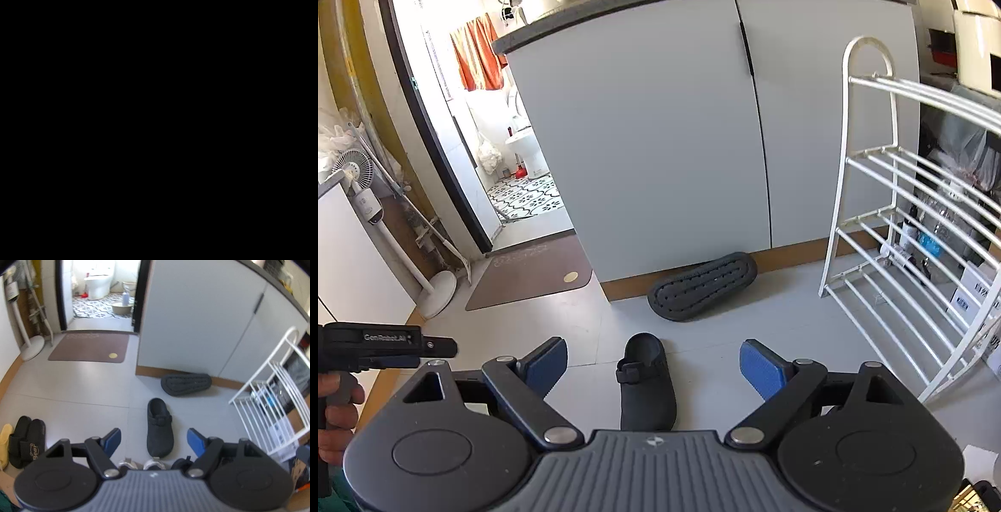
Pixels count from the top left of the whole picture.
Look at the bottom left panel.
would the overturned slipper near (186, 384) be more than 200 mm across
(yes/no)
no
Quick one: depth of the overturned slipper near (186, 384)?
roughly 759 mm
